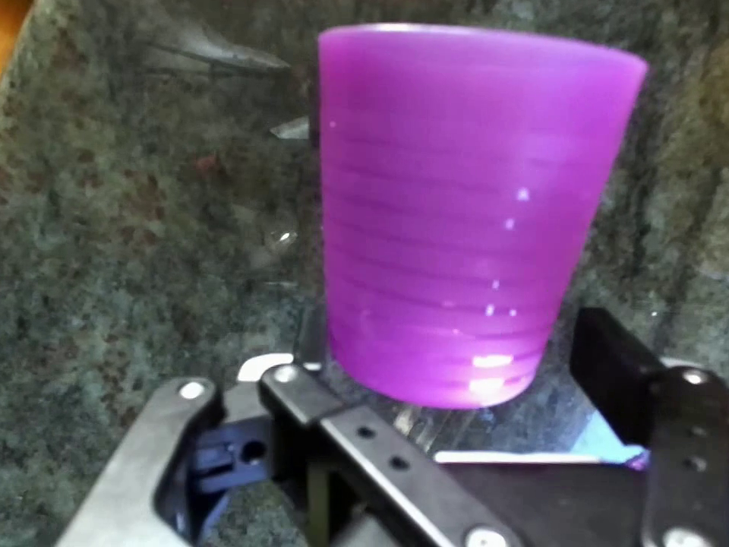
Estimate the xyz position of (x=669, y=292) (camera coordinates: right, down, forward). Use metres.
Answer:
(0.107, 0.007, 0.200)

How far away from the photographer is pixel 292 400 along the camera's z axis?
0.363 feet

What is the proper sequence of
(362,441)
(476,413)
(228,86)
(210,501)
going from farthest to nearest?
(476,413) > (228,86) > (210,501) > (362,441)

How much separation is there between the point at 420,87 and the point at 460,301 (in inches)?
1.67

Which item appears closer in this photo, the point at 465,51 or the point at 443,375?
the point at 465,51

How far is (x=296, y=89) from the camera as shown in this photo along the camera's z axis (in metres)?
0.170

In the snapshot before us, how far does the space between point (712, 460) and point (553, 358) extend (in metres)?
0.109

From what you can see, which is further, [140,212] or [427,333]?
[140,212]

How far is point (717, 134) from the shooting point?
19.2 centimetres

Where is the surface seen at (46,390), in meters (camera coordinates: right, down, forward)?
(-0.102, 0.038, 0.175)

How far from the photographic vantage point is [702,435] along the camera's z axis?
0.316 feet

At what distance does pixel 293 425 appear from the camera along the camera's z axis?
0.101 metres

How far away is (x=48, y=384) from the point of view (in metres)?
0.174

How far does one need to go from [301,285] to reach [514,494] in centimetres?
10.6

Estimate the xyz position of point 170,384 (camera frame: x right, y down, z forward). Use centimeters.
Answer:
(-4.0, 2.3, 11.4)

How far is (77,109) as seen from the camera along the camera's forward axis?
0.531 ft

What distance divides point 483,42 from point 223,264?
10.9 cm

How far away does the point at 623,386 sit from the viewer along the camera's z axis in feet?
0.457

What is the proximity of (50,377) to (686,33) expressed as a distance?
0.232m

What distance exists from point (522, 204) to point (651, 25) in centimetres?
11.8

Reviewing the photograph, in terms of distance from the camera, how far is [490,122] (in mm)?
99

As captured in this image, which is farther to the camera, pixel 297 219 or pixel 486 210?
pixel 297 219

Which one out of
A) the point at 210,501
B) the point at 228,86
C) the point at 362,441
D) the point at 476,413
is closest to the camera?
the point at 362,441
